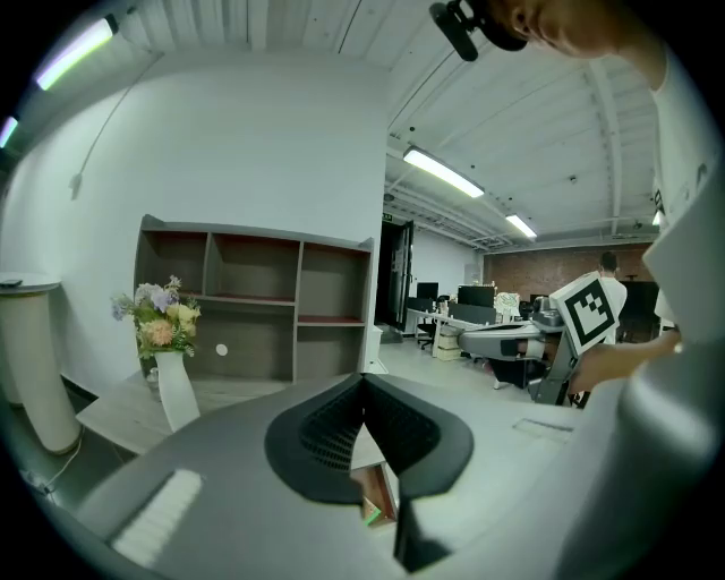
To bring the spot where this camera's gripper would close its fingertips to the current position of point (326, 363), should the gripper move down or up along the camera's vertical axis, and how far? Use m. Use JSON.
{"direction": "down", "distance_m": 0.262}

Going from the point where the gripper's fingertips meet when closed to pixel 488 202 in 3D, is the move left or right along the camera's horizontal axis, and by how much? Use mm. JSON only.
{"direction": "right", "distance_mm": 2109}

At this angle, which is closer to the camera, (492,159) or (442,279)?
(492,159)

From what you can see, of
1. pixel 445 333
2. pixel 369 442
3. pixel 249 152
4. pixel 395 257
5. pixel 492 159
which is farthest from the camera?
pixel 395 257

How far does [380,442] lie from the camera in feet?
0.28

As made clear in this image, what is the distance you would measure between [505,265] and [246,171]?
5.63 meters

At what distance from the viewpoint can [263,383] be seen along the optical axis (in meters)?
0.56

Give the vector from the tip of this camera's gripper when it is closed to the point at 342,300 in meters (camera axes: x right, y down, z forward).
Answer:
(-0.088, -0.007, 0.593)

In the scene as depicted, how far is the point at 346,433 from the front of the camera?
0.08 meters

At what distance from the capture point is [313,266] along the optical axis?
2.145 feet

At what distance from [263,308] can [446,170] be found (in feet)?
6.54

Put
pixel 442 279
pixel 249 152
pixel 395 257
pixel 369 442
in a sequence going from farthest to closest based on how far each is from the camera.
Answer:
pixel 442 279, pixel 395 257, pixel 249 152, pixel 369 442

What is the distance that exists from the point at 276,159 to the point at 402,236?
3.15 meters

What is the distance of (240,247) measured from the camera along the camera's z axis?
0.55 meters

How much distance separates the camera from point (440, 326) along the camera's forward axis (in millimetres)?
2702

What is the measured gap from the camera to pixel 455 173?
146.6cm

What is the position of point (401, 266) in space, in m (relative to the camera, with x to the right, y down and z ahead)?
(0.808, -0.468, 3.421)

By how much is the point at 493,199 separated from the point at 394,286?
8.235 ft

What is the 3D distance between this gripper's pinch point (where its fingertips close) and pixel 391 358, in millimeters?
2778

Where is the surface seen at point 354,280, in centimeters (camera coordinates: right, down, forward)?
(-3.4, -3.9, 71.5)

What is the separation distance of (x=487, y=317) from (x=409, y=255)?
5.973 ft

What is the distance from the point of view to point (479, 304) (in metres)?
2.09

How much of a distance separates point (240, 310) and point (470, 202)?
3520mm

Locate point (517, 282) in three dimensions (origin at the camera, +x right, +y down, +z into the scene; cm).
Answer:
(411.9, -18.6, 362.8)

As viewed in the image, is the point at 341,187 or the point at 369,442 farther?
the point at 341,187

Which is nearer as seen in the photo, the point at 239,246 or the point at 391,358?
the point at 239,246

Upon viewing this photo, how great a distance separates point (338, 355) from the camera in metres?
0.71
